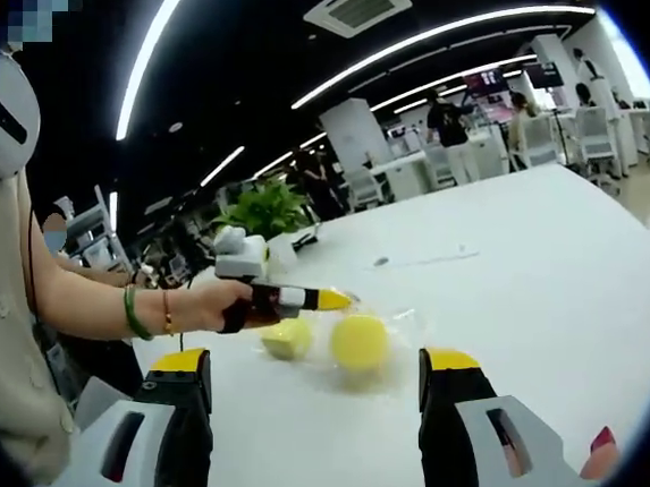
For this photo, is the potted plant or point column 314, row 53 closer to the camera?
potted plant
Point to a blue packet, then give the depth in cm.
blue packet not found
